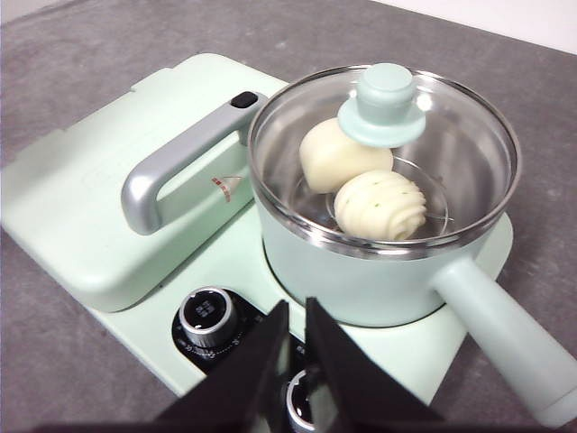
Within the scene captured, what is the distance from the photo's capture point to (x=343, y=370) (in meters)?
0.081

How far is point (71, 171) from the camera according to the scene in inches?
12.40

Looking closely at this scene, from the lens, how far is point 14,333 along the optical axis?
326 millimetres

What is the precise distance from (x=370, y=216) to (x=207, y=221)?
0.122 m

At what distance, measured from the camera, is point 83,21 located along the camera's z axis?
2.216 feet

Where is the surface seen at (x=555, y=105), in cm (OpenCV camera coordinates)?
(31.1, -13.2, 48.8)

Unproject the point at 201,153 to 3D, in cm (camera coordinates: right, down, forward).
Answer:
(-6.4, -4.2, 27.7)

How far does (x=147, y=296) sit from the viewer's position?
0.923 ft

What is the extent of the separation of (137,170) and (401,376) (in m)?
0.206

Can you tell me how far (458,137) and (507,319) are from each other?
0.129m

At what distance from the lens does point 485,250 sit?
0.972 feet

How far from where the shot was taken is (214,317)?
24.9 cm

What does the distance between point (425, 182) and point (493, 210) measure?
0.305 ft

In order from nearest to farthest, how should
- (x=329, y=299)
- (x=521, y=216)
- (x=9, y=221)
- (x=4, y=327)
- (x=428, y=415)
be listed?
1. (x=428, y=415)
2. (x=329, y=299)
3. (x=9, y=221)
4. (x=4, y=327)
5. (x=521, y=216)

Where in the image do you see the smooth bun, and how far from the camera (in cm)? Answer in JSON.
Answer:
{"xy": [333, 153], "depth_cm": 27.2}

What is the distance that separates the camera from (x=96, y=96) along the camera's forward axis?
0.536 meters

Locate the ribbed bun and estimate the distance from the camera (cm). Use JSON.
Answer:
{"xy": [380, 206], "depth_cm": 24.3}

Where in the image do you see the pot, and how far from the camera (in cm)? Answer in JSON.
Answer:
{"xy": [361, 271], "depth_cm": 21.2}

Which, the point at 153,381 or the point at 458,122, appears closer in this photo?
the point at 458,122

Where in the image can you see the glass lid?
[451, 135]

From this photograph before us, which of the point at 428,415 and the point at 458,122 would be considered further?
the point at 458,122
